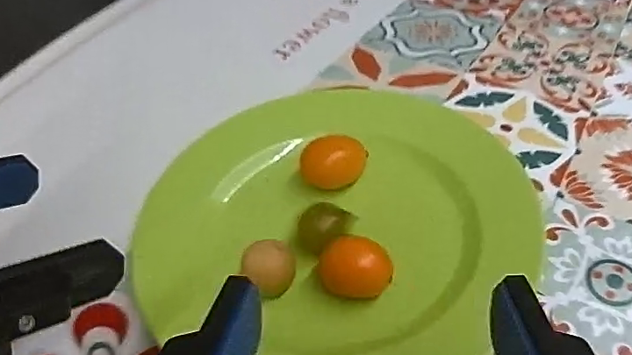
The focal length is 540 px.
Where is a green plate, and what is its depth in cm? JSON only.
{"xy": [443, 196], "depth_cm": 30.6}
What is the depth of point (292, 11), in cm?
49.7
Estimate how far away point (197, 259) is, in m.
0.275
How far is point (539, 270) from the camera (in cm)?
24.7
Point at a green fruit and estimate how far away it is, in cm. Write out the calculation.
Pixel: (321, 224)
Opposite edges: (298, 243), (341, 207)
Size in pixels = sqrt((341 - 298)^2 + (243 - 207)^2) = 56 px
Actual size: about 2.9 cm
Depth = focal length * actual size / size in pixels = 540 * 2.9 / 56 = 28.0 cm
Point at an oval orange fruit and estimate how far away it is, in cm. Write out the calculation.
Pixel: (355, 267)
Opposite edges: (320, 259), (392, 277)
Size in pixels = sqrt((392 - 320)^2 + (277 - 259)^2) = 74 px
Actual size: about 3.5 cm
Depth = focal length * actual size / size in pixels = 540 * 3.5 / 74 = 25.5 cm
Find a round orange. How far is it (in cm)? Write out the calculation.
Pixel: (331, 160)
Opposite edges: (299, 163), (366, 163)
Size in pixels = 366 - 299 = 67 px
Actual size: about 3.8 cm
Depth = focal length * actual size / size in pixels = 540 * 3.8 / 67 = 30.6 cm
